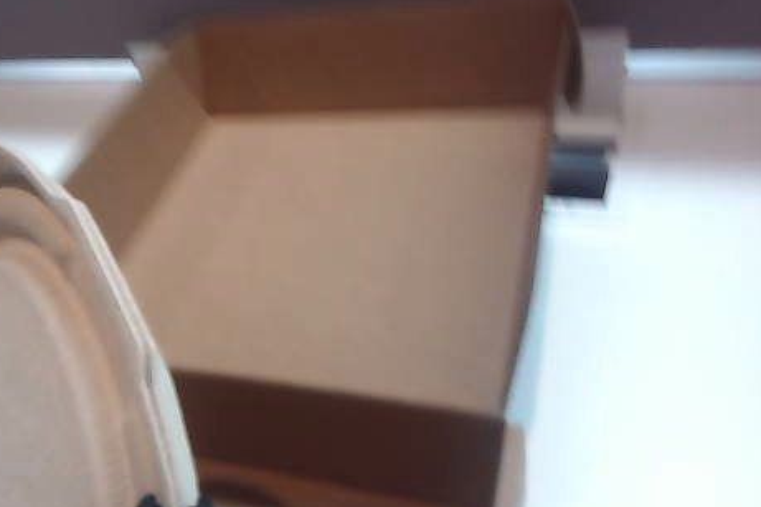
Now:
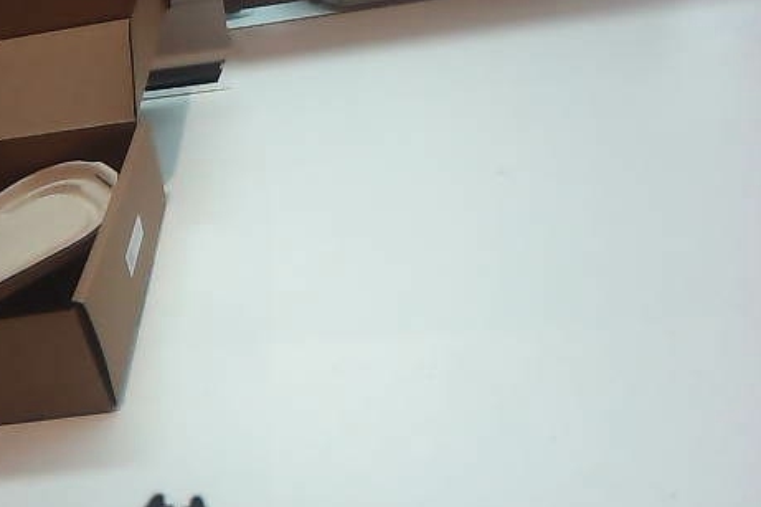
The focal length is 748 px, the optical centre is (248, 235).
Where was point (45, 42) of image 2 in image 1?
[353, 138]
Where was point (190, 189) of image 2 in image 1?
[570, 480]
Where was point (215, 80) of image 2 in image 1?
[599, 193]
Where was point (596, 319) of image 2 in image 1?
out of view
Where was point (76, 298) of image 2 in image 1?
out of view
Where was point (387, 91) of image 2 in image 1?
out of view
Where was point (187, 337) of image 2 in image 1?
out of view
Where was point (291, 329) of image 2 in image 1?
out of view
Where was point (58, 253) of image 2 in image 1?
out of view
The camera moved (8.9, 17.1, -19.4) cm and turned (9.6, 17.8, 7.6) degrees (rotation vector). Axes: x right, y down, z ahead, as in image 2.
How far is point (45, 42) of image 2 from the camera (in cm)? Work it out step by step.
Match in image 1: (353, 138)
Lens distortion: small
Corrected for the turn = (353, 138) rotated by (-9.6, -17.8, -7.6) degrees = (113, 267)
Parallax in y = 267 - 42 = 225 px
Pixels from centre = 267 - 235 = 32 px
Depth = (focal length * move down - pixels from centre * move ahead) / parallax = (748 * 17.1 - 32 * (-19.4)) / 225 = (12790.8 - (-620.8)) / 225 = 13411.6 / 225 = 59.6 cm
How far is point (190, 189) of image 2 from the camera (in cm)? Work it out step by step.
Match in image 1: (570, 480)
Lens distortion: small
Corrected for the turn = (570, 480) rotated by (-9.6, -17.8, -7.6) degrees = (368, 570)
Parallax in y = 570 - 189 = 381 px
Pixels from centre = 570 - 235 = 335 px
Depth = (focal length * move down - pixels from centre * move ahead) / parallax = (748 * 17.1 - 335 * (-19.4)) / 381 = (12790.8 - (-6499)) / 381 = 19289.8 / 381 = 50.6 cm
